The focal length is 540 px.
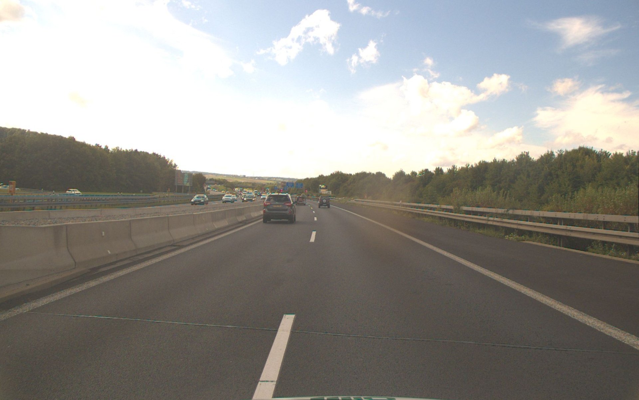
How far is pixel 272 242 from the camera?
18.3 metres

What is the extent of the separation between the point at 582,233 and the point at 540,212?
138 inches

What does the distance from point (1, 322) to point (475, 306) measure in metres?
6.23

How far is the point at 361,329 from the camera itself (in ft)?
20.8

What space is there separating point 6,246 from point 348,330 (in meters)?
5.90

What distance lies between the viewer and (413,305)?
7729 millimetres

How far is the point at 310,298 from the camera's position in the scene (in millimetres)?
8379

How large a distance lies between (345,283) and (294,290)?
3.45 ft

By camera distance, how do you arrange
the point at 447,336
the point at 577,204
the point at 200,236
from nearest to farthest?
the point at 447,336
the point at 577,204
the point at 200,236

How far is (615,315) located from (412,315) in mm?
2641

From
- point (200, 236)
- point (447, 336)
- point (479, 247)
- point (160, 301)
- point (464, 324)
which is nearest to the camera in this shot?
point (447, 336)

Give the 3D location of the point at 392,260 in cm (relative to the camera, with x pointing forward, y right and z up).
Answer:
(1342, 170, -150)

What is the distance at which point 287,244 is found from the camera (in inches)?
697

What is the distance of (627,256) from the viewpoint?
14.0 meters

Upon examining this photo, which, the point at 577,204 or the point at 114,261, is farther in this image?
the point at 577,204

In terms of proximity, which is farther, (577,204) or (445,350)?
(577,204)

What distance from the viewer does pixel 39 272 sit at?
938 centimetres

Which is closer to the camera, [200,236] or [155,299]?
[155,299]

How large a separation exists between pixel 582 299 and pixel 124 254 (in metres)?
10.3

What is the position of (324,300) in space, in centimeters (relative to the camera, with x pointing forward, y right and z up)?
(808, 0, -149)

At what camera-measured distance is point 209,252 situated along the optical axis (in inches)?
589

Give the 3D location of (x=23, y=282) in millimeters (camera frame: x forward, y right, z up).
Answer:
(8888, -4981, -1345)

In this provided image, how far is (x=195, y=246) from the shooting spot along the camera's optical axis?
1655 centimetres
